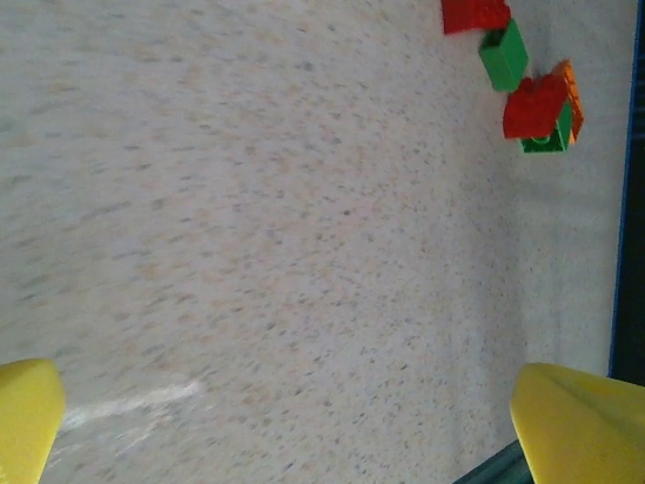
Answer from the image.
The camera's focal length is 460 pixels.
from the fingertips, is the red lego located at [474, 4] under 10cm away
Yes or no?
no

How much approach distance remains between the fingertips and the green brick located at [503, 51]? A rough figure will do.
approx. 0.26m

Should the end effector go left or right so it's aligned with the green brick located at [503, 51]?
right

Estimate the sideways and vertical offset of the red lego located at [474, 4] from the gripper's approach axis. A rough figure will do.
right: 0.11m; up: 0.06m

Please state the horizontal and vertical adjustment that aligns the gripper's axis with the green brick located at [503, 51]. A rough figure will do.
right: 0.15m; up: 0.03m

